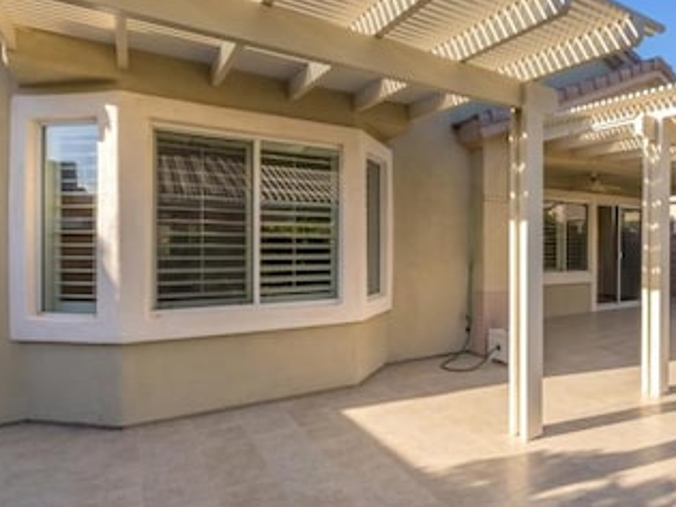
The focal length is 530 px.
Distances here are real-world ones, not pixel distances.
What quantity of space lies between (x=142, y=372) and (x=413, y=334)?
369cm

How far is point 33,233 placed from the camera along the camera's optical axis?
6.16 metres

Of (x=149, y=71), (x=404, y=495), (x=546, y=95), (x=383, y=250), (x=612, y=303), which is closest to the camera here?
(x=404, y=495)

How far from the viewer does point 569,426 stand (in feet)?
16.2

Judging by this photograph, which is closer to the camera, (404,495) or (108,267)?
(404,495)

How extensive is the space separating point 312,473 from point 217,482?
708mm

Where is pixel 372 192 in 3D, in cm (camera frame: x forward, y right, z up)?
(745, 55, 84)

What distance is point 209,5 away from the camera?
3.74 metres

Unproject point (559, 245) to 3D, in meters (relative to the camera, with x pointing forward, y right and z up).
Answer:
(11.51, 5.17, 0.17)

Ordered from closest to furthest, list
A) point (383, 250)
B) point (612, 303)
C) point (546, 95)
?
point (546, 95)
point (383, 250)
point (612, 303)

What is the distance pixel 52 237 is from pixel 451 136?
5.30 metres

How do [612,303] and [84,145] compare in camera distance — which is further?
[612,303]

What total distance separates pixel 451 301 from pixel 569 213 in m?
5.20

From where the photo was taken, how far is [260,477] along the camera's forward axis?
446cm

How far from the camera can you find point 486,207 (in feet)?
26.4

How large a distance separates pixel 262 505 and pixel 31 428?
3.13m

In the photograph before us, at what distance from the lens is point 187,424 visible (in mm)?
5876

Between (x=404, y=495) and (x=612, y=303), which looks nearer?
(x=404, y=495)

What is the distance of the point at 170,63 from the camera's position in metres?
5.96

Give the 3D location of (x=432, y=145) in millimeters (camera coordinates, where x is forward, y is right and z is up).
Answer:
(8098, 1518, 1673)

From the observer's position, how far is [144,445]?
540cm

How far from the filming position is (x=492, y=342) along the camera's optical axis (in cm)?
776

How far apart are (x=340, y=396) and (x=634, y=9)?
16.5 feet
